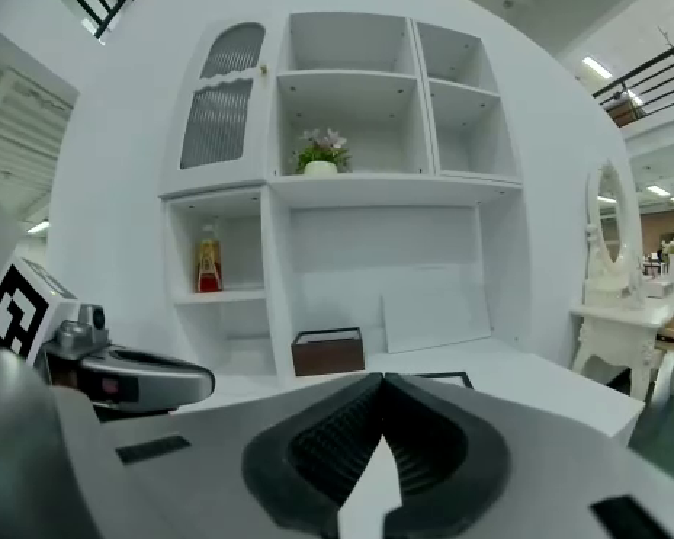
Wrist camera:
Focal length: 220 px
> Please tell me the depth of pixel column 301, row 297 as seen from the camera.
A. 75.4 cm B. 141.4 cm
A.
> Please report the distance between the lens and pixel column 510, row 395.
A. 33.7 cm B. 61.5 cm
A.
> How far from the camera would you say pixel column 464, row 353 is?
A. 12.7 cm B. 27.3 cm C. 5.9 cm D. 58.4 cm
D.
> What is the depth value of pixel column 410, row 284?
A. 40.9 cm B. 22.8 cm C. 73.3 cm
C.
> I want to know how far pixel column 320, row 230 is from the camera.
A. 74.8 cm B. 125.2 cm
A.
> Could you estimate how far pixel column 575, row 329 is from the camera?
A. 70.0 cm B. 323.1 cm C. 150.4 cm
A.
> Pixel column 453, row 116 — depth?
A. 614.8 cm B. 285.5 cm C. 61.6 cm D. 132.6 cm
C.
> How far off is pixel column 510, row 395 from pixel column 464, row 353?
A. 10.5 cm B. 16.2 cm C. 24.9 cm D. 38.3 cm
C.
